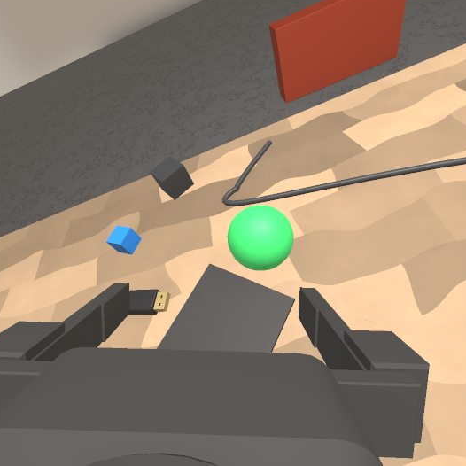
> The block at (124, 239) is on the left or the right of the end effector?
Left
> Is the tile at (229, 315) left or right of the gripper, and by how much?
8 mm right
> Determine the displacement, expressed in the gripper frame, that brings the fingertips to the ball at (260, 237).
32 mm right, 27 mm up, 57 mm forward
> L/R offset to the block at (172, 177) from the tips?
62 mm left
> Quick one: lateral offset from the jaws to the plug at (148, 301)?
68 mm left
